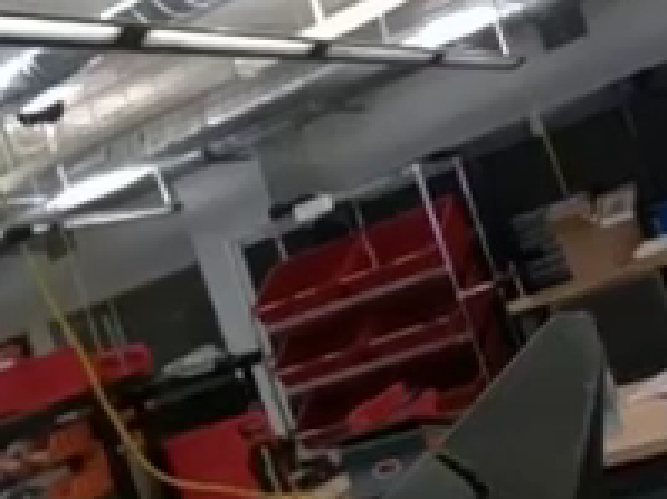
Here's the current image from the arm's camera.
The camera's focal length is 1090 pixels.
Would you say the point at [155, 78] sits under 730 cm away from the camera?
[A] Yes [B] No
A
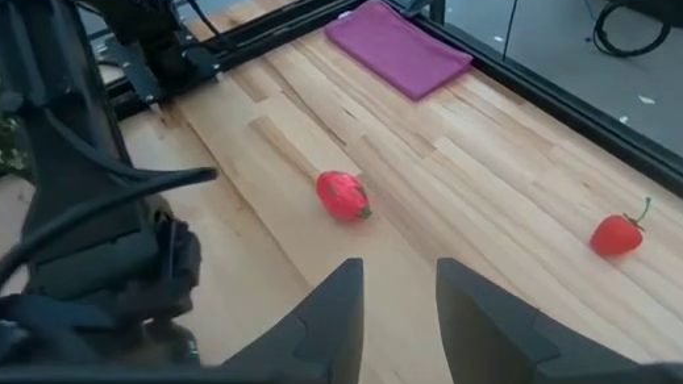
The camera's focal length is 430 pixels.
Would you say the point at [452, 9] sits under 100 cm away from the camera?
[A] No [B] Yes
A
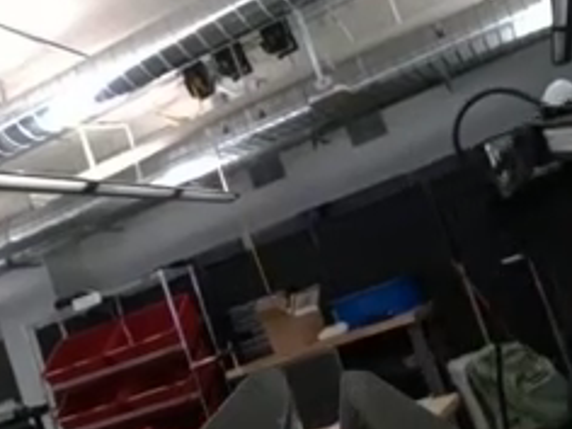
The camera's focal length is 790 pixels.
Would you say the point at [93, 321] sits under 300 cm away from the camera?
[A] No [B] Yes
A
